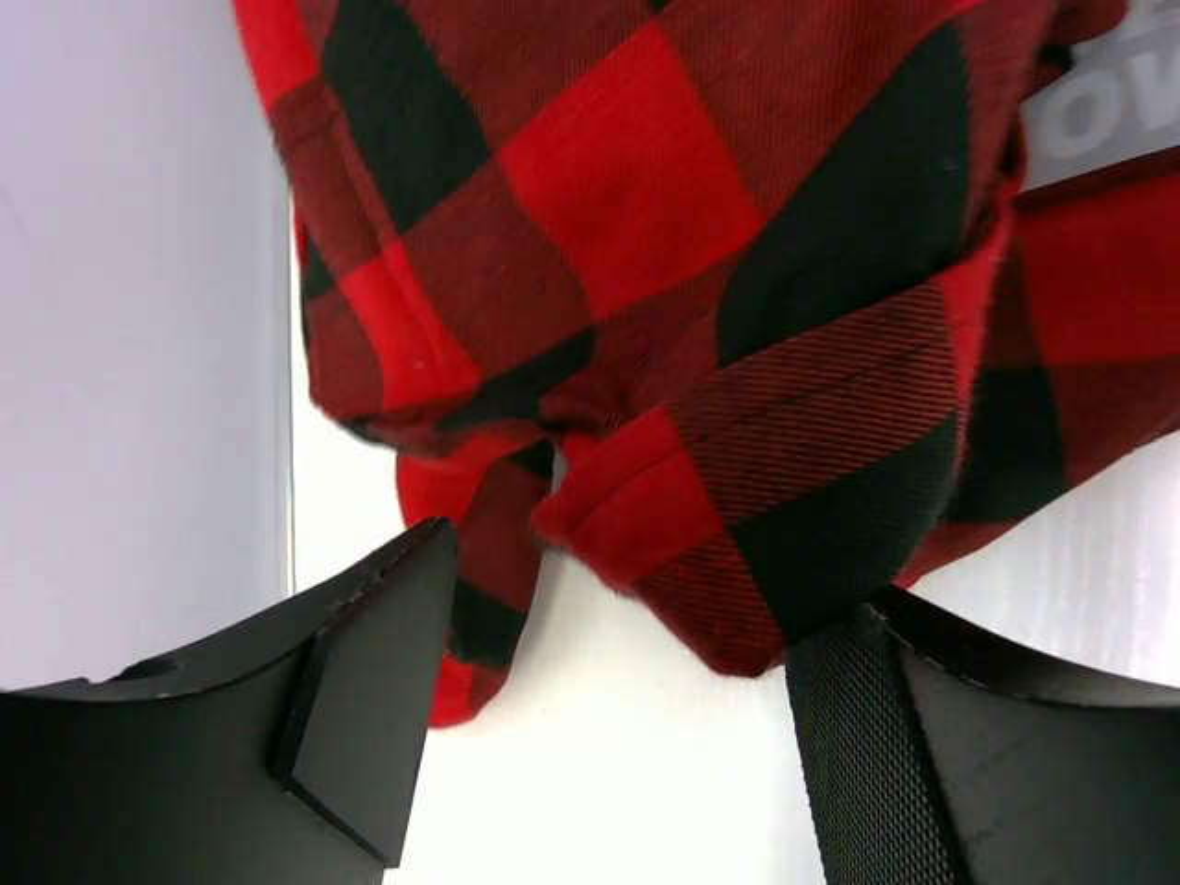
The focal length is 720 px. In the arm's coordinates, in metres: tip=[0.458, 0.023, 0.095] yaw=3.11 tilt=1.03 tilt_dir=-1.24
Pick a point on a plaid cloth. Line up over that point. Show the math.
Plaid cloth: at (683, 247)
Spot straight below the gripper: (737, 519)
Error right in the image ≈ 0.028 m (measured parallel to the ground, though from here the point appears left of the landing spot)
Error up in the image ≈ 0.050 m
Image right, in the arm's axes = (cos(yaw), sin(yaw)) = (cos(3.11), sin(3.11)) = (-1.000, 0.032)
Image up, in the arm's axes = (-sin(yaw), cos(yaw)) = (-0.032, -1.000)
Move = error right · image right + error up · image up = 0.028 · (-1.000, 0.032) + 0.050 · (-0.032, -1.000) = (-0.030, -0.049) m
Target = tip + move = (0.458, 0.023) + (-0.030, -0.049) = (0.428, -0.026) m
Length of the move = √((-0.030)² + (-0.049)²) = 0.057 m
Lined up to begin with (within 0.02 m)? 0.057 ≥ 0.02, so no
